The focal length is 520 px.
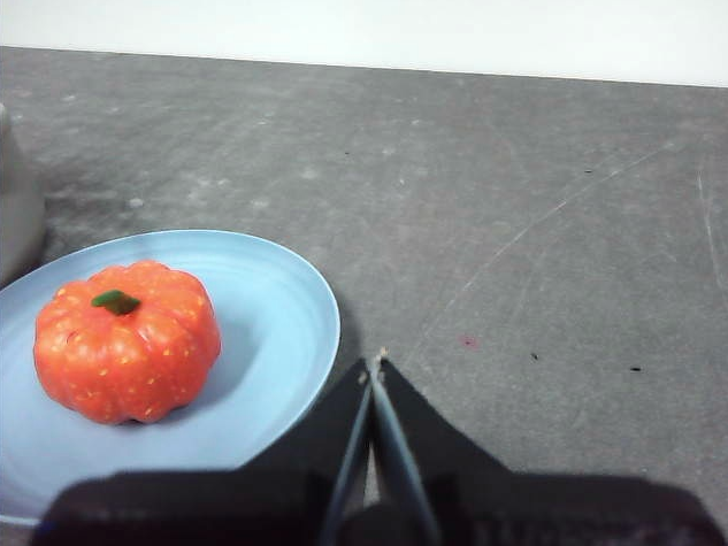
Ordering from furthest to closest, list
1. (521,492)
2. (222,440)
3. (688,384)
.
(688,384)
(222,440)
(521,492)

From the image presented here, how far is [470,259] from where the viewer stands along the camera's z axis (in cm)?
36.5

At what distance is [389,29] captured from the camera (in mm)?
709

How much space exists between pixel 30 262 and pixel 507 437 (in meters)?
0.302

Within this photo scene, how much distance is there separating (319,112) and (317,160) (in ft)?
0.421

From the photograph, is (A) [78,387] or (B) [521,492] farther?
(A) [78,387]

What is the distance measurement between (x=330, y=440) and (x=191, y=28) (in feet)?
2.672

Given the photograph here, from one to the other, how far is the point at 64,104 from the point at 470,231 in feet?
1.699

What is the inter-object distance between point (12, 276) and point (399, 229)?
25.3 centimetres

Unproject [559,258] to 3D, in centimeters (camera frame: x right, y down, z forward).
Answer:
(13.8, -1.1, 36.4)

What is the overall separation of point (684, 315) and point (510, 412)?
140mm

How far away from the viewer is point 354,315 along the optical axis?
32.1cm

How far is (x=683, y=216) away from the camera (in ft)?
1.331

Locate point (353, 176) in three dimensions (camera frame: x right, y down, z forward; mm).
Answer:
(-9, -88, 468)

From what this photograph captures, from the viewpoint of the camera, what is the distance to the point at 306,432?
9.0 cm

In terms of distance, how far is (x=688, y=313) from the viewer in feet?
1.039

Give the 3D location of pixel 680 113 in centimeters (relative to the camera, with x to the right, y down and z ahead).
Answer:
(35.9, -18.2, 58.4)

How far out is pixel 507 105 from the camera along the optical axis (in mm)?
611

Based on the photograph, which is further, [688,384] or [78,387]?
[688,384]

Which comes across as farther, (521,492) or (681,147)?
(681,147)

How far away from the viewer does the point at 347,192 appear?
0.444 meters

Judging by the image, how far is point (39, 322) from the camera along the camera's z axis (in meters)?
0.237

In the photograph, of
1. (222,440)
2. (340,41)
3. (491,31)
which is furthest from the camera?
(340,41)
